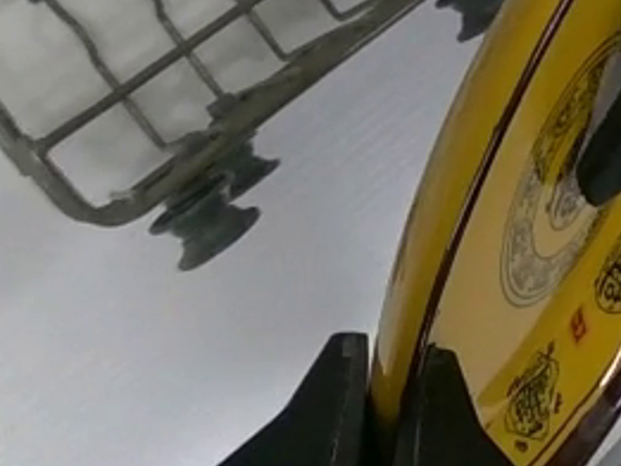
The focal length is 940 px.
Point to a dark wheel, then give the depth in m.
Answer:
[208,210], 0.272 m

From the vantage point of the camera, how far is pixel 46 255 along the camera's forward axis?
34.4 cm

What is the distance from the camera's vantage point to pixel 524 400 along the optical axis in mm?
198

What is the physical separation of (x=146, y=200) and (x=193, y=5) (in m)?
0.117

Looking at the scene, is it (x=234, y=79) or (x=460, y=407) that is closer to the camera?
(x=460, y=407)

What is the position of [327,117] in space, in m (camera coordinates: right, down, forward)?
(0.008, -0.046, 0.378)

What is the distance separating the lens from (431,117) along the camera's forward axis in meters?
0.395

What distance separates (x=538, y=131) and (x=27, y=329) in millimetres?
240

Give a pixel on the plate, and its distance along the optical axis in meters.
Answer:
(579,288), 0.203 meters

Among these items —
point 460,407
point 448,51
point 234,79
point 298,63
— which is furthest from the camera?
point 448,51

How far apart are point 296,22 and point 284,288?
0.104 meters

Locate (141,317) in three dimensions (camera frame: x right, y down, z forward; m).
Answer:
(-0.061, 0.032, 0.356)

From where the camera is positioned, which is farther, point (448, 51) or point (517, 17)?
point (448, 51)

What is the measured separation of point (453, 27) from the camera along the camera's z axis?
0.397 metres

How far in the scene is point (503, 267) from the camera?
0.554ft

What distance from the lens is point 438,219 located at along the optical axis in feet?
0.389

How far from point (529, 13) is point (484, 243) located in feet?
0.154

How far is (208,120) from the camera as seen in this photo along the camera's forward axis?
0.362m

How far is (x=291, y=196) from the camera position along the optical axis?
37.5 cm
